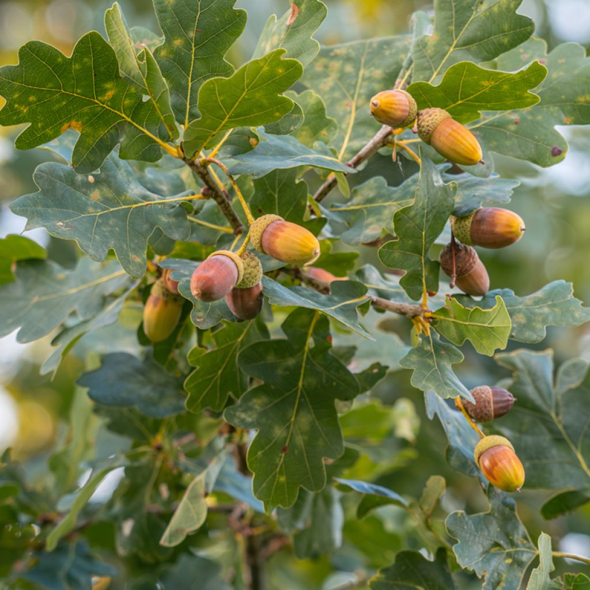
Question: What distance is the acorn cap seen at (490, 444) from the camera at?
A: 210 mm B: 827 mm C: 106 mm D: 417 mm
Answer: D

Question: How far is the green oak leaf seen at (292, 408) from where the picture was taken?
A: 250 mm B: 453 mm
Answer: B

Question: Give me the depth of the acorn seen at (488, 227).
A: 654 mm B: 417 mm
Answer: B

Question: Guess how far the spot at (58, 74) is from the lens.
A: 845 mm B: 397 mm
Answer: B

Question: how far is it the acorn seen at (488, 227) to the acorn cap seen at (490, 444)
A: 117 mm B: 80 mm
Answer: B

Question: I want to know how far the spot at (259, 356) is from the camera.
A: 446 mm B: 238 mm
Answer: A

Question: What is the depth value of the spot at (40, 51)?
A: 391 mm B: 558 mm
Answer: A

